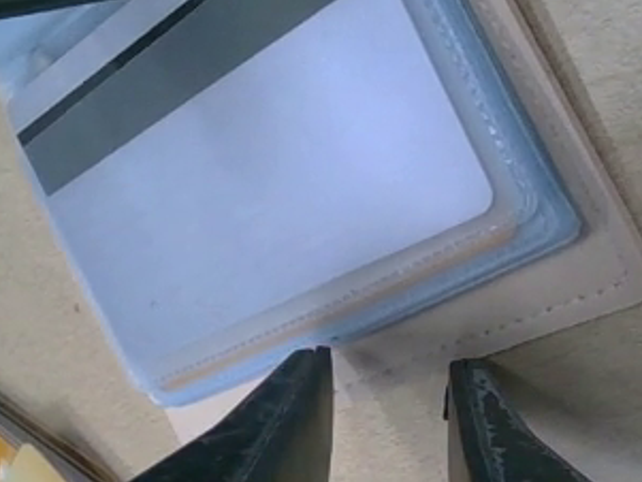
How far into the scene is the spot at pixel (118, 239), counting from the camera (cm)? The distance from the camera to the spot at pixel (118, 239) is 17.2 centimetres.
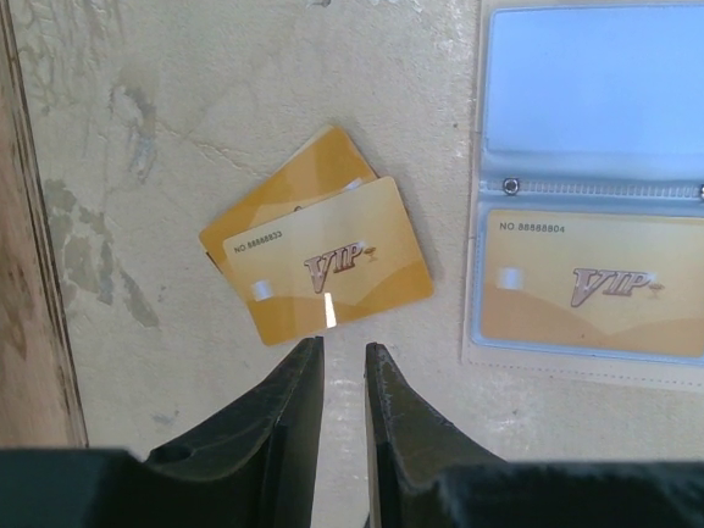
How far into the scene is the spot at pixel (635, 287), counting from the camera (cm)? The distance from the camera to the spot at pixel (635, 287) is 19.9 centimetres.
